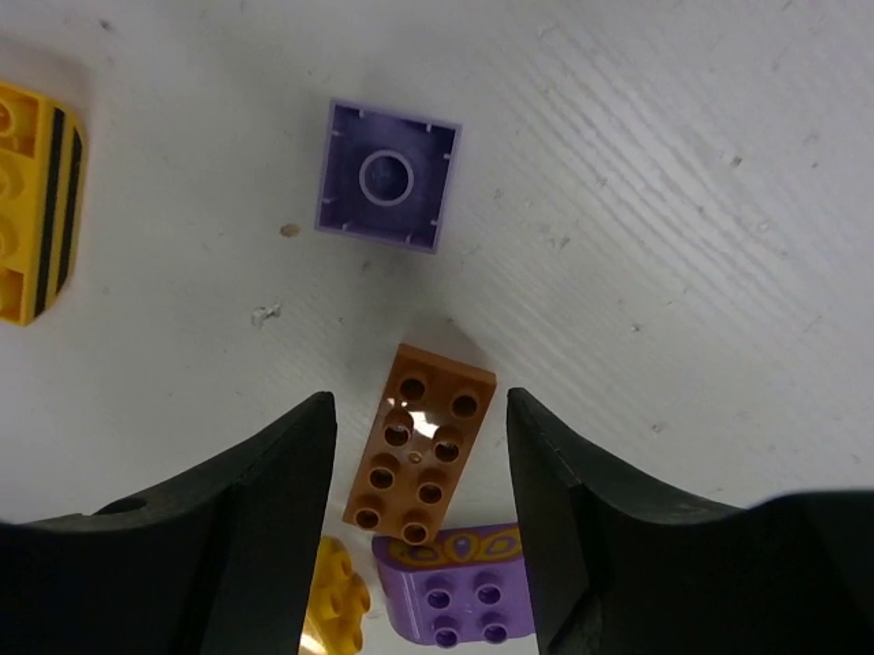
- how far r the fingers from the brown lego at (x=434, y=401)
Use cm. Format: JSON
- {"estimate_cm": 1.3}
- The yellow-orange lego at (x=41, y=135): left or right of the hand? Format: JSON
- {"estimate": "left"}
